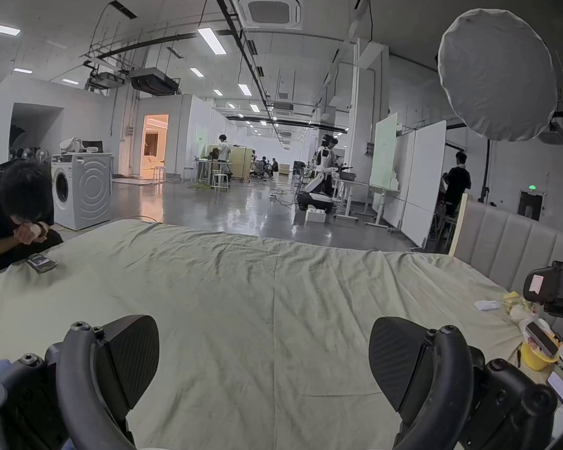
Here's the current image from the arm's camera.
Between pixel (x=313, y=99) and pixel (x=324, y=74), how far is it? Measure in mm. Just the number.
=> 1063
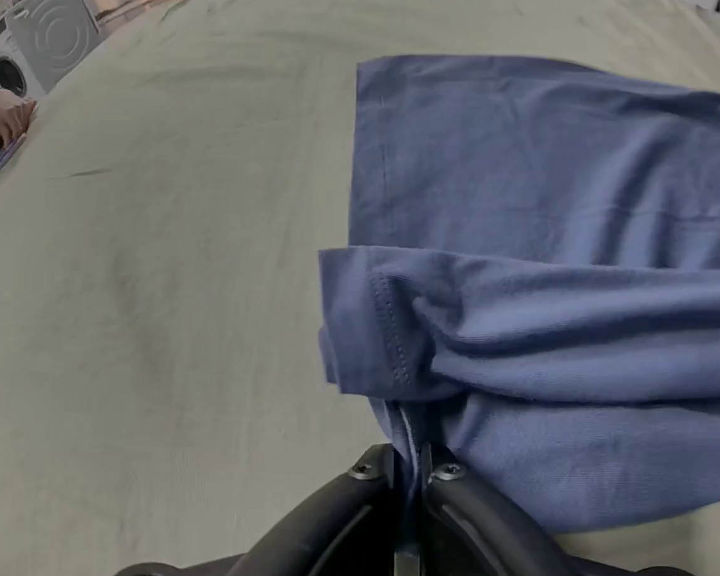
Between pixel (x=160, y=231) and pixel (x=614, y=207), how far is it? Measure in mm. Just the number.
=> 251
